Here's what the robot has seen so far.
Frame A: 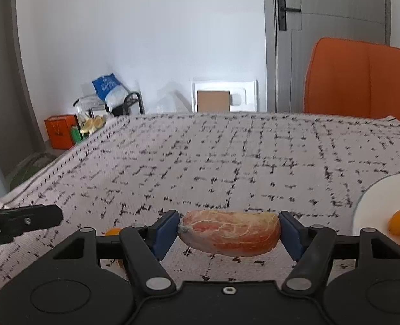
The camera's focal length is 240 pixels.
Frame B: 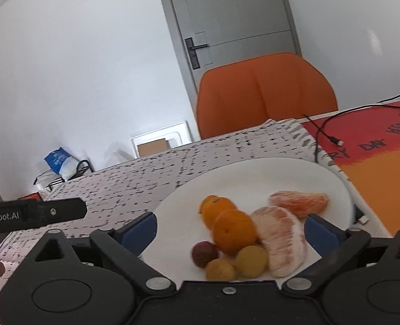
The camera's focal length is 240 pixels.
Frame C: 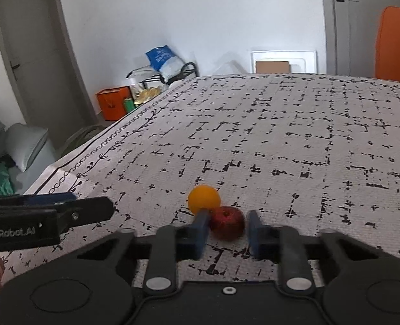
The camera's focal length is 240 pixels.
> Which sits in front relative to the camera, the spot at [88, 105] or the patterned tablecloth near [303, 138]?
That would be the patterned tablecloth near [303, 138].
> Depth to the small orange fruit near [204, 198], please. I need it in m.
Close to 0.17m.
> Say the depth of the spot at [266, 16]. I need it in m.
Estimated at 1.35m.
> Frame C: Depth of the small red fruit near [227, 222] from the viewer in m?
Its depth is about 0.15m.
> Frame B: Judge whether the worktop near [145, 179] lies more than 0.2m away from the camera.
Yep
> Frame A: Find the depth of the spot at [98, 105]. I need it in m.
Roughly 1.87m from the viewpoint.
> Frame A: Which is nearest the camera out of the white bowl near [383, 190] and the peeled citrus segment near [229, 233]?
The peeled citrus segment is nearer.
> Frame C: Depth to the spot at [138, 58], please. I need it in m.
2.06m.
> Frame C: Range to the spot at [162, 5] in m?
Estimated at 1.63m.
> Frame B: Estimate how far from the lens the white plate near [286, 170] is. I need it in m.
Estimated at 0.27m.
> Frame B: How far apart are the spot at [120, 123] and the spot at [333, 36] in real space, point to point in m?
The distance is about 1.60m.
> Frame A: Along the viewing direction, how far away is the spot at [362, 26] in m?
I'd estimate 1.11m.
